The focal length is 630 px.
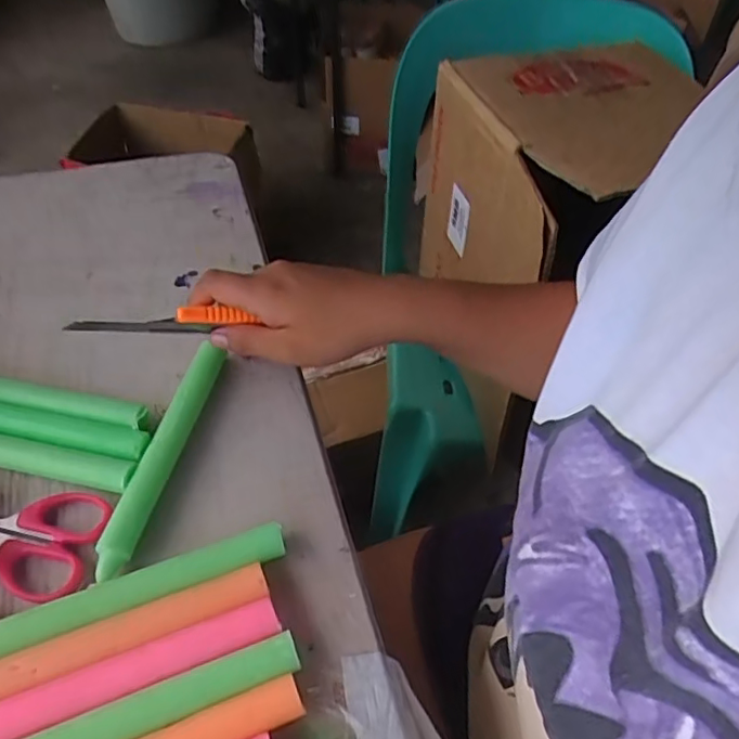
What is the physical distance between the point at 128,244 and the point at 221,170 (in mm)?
144

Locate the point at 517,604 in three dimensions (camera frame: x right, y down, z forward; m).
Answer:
(0.071, 0.113, 0.306)

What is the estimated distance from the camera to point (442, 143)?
0.791 meters

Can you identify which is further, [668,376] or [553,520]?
[553,520]

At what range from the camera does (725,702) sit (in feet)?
0.684

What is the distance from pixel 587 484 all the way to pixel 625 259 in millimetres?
99

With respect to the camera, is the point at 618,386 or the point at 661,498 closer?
the point at 661,498

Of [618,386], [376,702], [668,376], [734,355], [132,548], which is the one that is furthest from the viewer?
[132,548]

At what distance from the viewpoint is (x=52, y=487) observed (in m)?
0.375

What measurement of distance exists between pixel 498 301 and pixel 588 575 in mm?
207

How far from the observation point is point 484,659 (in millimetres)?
402

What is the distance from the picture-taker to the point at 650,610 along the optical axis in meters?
0.238

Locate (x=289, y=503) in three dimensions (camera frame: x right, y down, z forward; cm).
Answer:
(-4.7, 7.9, 37.5)

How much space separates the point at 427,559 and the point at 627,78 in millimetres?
607

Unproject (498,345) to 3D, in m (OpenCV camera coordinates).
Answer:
(0.088, -0.017, 0.429)

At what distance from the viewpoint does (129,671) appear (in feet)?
0.990

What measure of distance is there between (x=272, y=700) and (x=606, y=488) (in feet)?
0.596

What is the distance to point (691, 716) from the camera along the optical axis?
0.725 feet

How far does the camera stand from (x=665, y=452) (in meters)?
0.234

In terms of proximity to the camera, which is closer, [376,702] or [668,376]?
[668,376]

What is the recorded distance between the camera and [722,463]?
0.706 feet

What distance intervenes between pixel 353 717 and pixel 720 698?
0.166m

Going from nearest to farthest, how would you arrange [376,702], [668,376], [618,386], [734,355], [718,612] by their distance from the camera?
[718,612] → [734,355] → [668,376] → [618,386] → [376,702]
